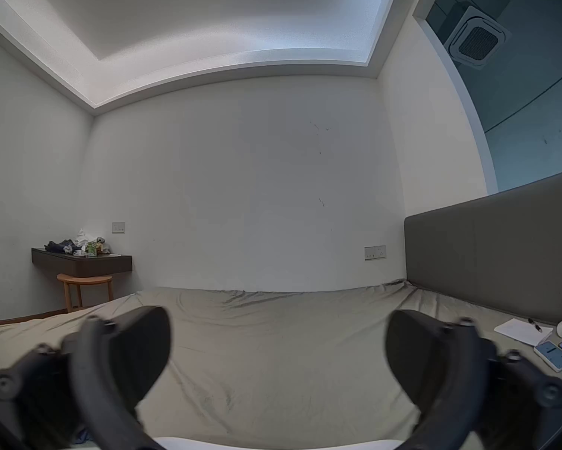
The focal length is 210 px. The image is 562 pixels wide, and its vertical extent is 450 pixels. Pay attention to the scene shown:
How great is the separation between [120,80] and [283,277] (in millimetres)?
2829

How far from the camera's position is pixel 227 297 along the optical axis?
1334 mm

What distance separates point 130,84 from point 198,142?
4.262 feet

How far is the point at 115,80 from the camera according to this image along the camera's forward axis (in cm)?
160.1

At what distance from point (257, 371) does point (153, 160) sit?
1.817 metres

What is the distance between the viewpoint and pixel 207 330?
31.78 inches

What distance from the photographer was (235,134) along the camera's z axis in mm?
1602

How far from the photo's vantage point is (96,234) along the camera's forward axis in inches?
62.32

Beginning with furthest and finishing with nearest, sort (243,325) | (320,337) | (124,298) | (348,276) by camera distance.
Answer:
(348,276)
(124,298)
(243,325)
(320,337)

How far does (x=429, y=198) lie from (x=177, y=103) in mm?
2274

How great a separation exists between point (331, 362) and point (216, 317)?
0.626m

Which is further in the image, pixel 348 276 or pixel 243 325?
pixel 348 276

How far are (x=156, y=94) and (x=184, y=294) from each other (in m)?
1.951

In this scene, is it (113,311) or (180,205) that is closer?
(113,311)

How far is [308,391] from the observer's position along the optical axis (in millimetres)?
424

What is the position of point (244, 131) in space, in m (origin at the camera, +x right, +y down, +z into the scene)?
(-0.297, -0.759, 1.601)

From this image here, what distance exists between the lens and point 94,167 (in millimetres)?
1644

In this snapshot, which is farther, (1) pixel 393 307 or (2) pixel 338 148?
(2) pixel 338 148

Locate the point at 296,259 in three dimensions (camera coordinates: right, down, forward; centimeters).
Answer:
(10.9, 25.1, 150.6)

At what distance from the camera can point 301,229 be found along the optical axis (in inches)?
59.87

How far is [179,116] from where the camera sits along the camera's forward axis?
5.389 feet

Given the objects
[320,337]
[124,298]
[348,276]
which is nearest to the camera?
[320,337]

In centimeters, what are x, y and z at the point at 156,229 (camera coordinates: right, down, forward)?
(-102.3, 5.1, 156.3)
